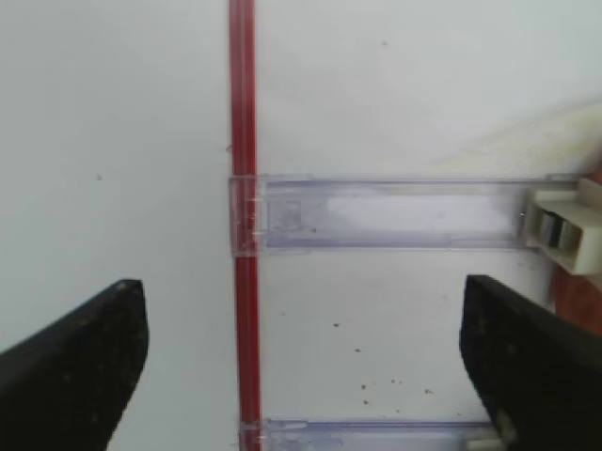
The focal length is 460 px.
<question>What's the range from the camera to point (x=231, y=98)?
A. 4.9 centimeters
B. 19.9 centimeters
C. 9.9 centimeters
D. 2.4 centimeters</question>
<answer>B</answer>
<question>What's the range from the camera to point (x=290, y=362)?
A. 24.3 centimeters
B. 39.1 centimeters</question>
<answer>A</answer>
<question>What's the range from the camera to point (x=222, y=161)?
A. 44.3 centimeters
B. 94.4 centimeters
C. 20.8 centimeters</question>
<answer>C</answer>
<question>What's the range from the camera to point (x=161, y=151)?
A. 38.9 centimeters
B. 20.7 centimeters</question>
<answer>B</answer>
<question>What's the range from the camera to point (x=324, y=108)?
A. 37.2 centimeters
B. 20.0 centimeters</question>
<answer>B</answer>
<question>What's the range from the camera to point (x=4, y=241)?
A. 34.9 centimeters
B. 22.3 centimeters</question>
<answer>B</answer>
